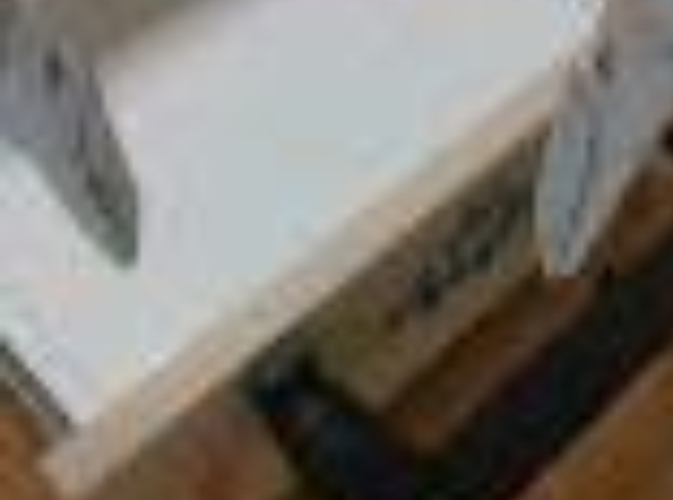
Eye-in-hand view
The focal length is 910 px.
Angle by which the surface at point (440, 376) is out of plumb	90 deg
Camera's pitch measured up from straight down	28 deg
